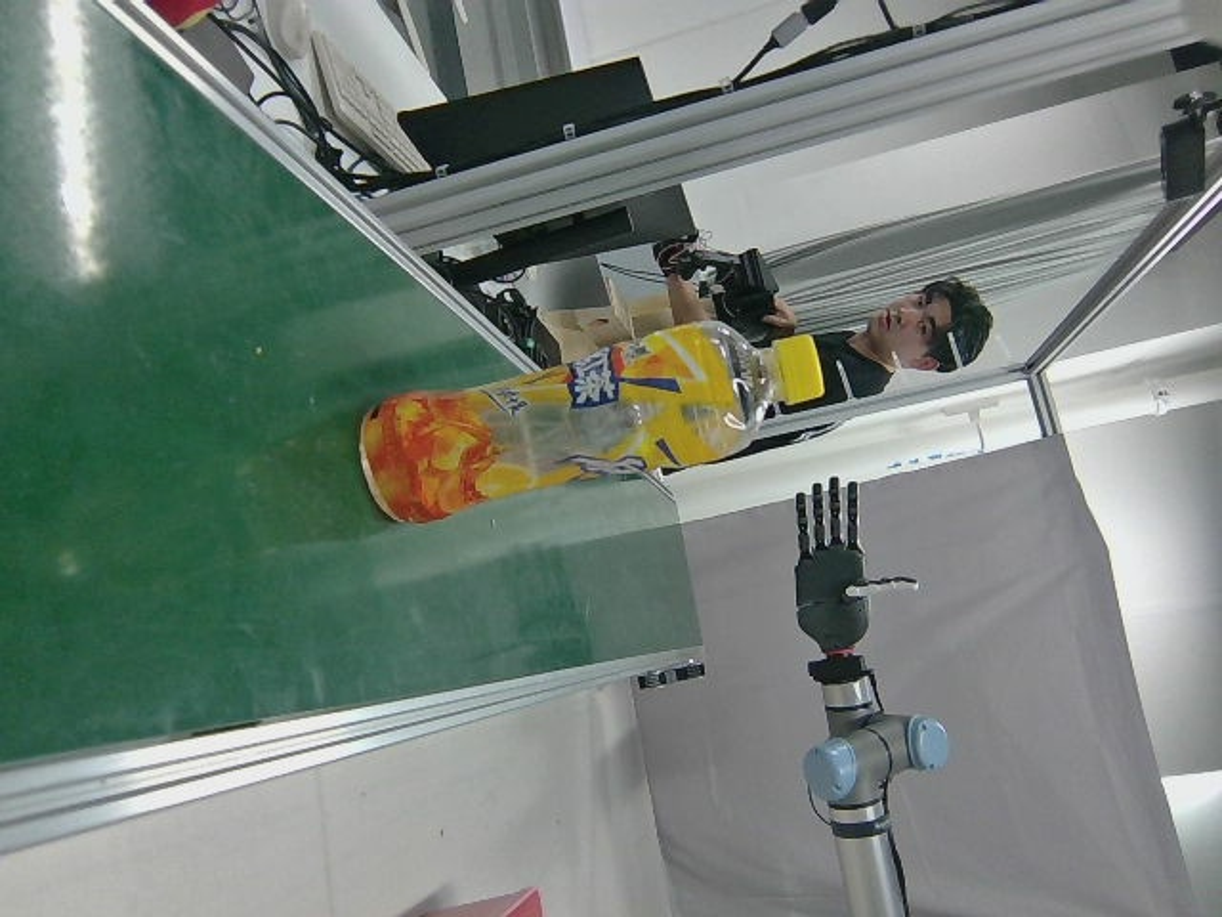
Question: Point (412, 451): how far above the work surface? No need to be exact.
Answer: Approximately 3cm

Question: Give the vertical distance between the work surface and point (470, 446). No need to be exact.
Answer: Approximately 5cm

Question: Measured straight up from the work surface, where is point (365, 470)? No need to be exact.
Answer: Approximately 0cm

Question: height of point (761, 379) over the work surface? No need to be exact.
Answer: Approximately 19cm

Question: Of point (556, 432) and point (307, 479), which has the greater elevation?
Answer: Point (556, 432)

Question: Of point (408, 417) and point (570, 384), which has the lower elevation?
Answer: Point (408, 417)

